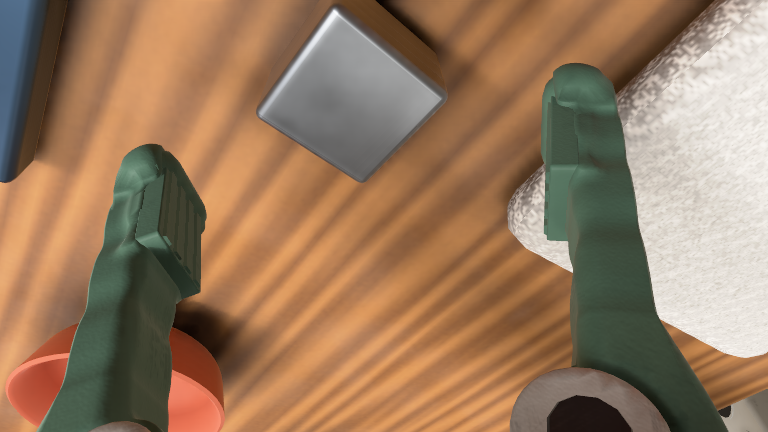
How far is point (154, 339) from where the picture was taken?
9.3cm

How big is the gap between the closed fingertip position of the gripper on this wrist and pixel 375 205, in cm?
9.8

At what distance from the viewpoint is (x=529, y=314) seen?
0.956 ft

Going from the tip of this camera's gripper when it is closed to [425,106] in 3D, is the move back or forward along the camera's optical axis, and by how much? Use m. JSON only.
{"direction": "forward", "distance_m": 0.020}

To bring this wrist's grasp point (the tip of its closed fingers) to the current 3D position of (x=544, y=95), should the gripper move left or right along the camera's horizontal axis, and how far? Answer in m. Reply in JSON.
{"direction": "right", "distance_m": 0.048}

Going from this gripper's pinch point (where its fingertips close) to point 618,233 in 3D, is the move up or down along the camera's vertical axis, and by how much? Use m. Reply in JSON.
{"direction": "down", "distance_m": 0.023}

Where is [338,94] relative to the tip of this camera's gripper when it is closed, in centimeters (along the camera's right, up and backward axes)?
(-0.8, 2.0, -1.7)

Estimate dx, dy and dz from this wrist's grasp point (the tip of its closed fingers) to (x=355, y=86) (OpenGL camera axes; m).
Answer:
(-0.002, 0.022, -0.015)

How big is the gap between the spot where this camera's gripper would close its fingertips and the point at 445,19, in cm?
7.3

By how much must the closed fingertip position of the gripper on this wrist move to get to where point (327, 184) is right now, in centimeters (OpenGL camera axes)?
(-2.0, -0.5, -8.7)

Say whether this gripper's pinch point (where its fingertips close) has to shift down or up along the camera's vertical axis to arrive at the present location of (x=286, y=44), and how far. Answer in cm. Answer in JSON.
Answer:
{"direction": "up", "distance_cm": 4.6}

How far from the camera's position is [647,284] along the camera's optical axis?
70 mm

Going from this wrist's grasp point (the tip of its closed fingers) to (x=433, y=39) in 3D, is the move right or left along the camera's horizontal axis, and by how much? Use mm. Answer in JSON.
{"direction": "right", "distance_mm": 26}

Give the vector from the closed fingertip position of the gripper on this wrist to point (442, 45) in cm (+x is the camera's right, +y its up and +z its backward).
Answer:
(3.0, 4.7, -4.5)

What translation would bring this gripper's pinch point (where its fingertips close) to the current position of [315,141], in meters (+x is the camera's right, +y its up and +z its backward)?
(-0.017, 0.006, -0.028)

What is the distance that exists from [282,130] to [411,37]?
0.058 meters

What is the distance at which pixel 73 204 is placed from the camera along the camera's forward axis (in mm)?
225

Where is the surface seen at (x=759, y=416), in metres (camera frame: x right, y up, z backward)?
(0.448, -0.239, -0.552)

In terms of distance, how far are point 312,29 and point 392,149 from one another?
4.8cm

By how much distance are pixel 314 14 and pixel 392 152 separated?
53mm
